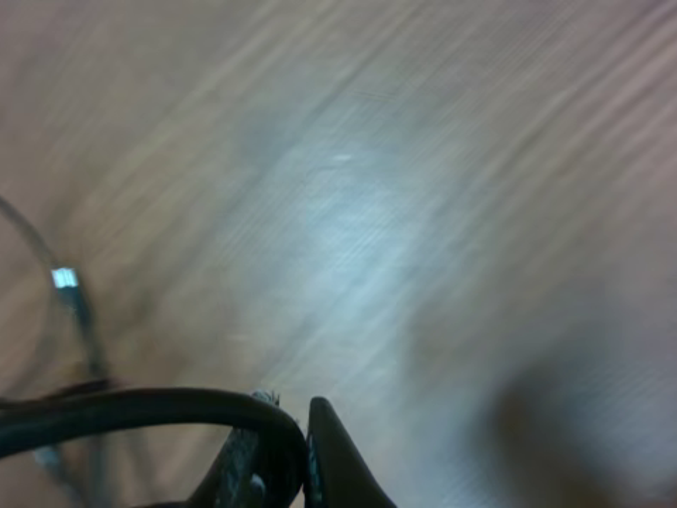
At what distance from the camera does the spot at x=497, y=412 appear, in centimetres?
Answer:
26
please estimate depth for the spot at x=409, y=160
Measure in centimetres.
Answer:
27
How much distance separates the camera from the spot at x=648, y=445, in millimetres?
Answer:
244
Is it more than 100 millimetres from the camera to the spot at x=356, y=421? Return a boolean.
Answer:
true
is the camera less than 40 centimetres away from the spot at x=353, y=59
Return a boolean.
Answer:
true
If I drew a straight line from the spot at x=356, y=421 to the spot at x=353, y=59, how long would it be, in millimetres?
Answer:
213
